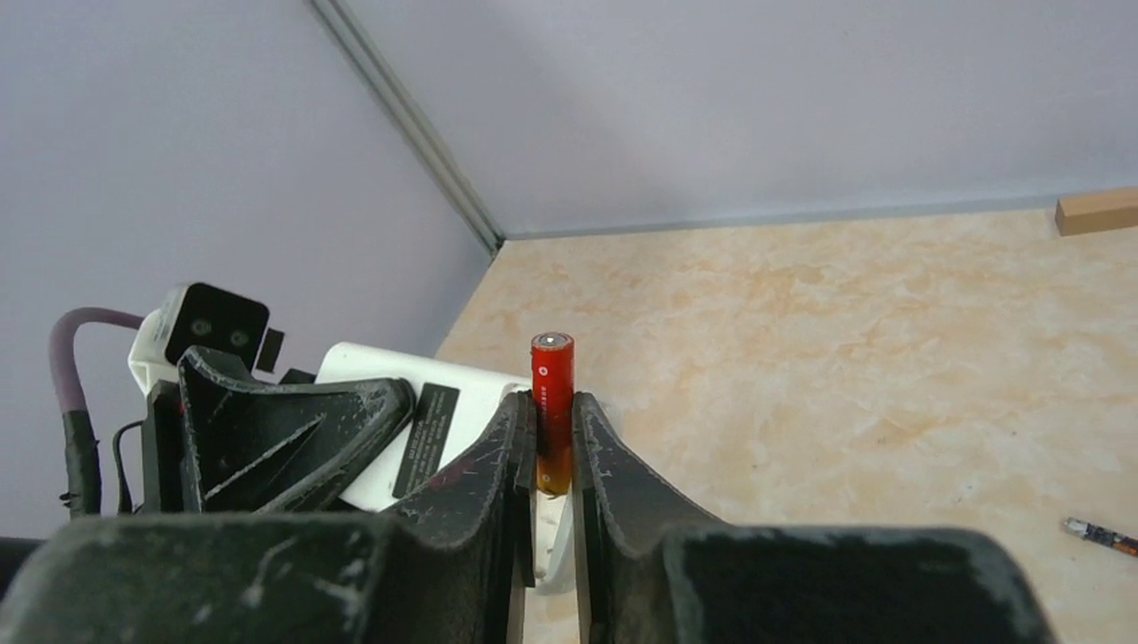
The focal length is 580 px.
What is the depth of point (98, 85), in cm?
52.6
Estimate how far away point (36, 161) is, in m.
0.494
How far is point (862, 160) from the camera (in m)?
0.596
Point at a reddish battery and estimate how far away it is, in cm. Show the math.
Location: (550, 348)
Edge pixels: (552, 332), (552, 495)
Apparent size = 495 − 332 = 163 px
Physical size ≈ 4.0 cm
Distance from the camera = focal length × physical size / apparent size = 580 × 4.0 / 163 = 14.2 cm
